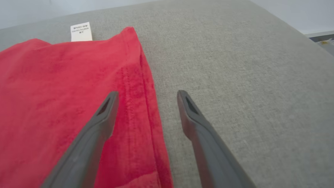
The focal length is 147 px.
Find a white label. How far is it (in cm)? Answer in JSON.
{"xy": [81, 31], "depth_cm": 19.1}
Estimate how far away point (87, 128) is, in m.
0.08
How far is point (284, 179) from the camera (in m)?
0.09
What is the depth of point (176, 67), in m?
0.16
